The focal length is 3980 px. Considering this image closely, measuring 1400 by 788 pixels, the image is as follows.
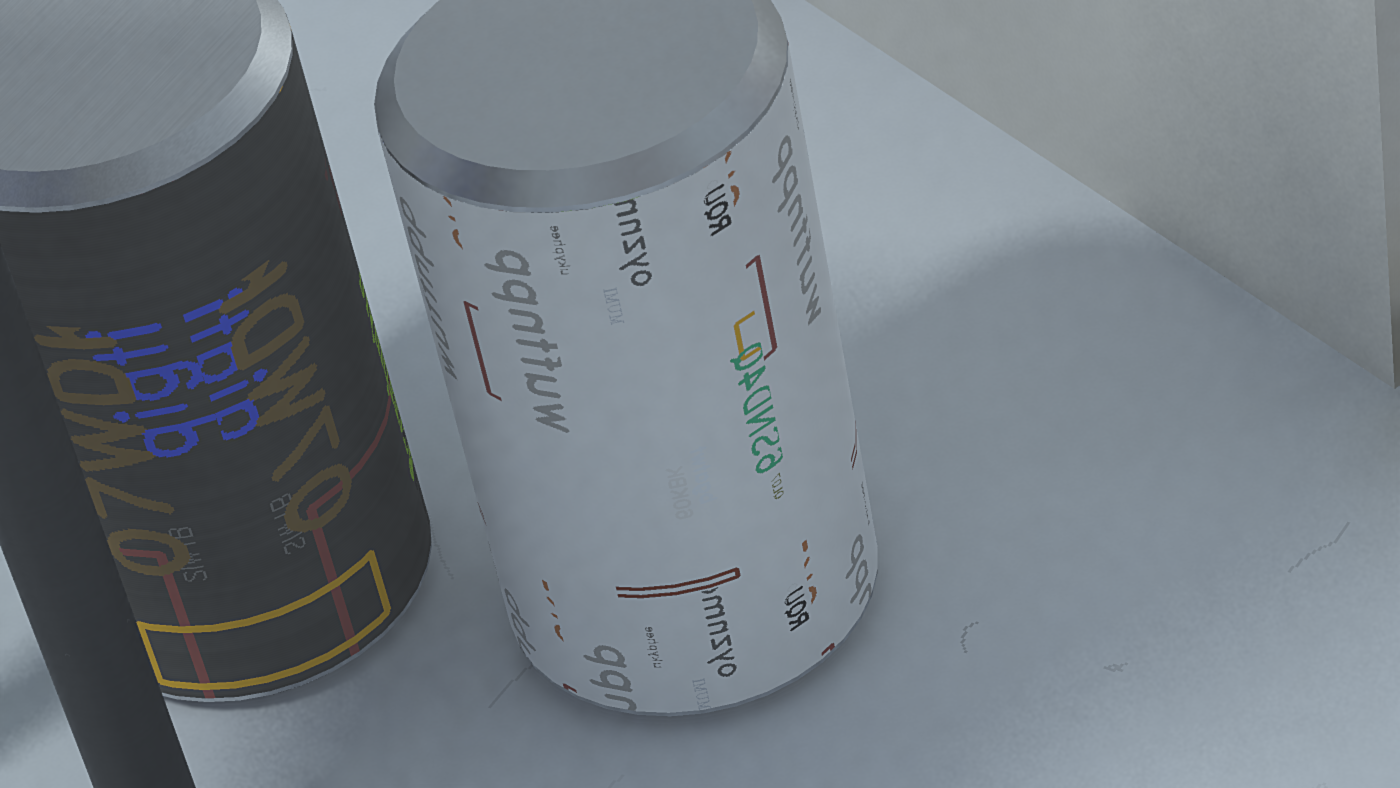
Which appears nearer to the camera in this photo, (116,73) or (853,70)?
(116,73)

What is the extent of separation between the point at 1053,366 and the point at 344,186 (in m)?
0.159

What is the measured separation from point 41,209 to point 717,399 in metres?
0.110

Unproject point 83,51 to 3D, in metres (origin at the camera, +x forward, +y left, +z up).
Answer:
(0.644, 0.100, 0.055)

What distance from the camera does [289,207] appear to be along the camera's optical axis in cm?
64.5

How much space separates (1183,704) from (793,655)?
0.217 ft

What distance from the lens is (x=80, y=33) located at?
0.648m

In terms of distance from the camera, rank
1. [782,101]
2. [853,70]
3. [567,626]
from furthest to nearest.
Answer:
[853,70] → [567,626] → [782,101]

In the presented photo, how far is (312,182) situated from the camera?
0.651 metres

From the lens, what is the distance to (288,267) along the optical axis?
649mm

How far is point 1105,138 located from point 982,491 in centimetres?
8.2

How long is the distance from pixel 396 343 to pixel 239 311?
0.124 meters

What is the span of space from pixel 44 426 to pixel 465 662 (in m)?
0.129

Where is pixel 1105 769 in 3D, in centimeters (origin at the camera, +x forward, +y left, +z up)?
(66.0, -6.7, -6.2)

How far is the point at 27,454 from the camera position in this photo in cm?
59.3

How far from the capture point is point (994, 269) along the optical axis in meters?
0.756

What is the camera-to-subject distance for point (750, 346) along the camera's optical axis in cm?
63.1

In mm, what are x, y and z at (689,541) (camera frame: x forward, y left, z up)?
(651, 2, -24)

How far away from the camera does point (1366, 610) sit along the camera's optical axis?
26.65 inches

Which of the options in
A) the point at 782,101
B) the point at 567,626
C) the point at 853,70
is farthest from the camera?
the point at 853,70

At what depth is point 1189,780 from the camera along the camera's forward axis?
0.655 m

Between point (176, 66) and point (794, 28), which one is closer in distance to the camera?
point (176, 66)

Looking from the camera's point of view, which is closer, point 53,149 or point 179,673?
point 53,149
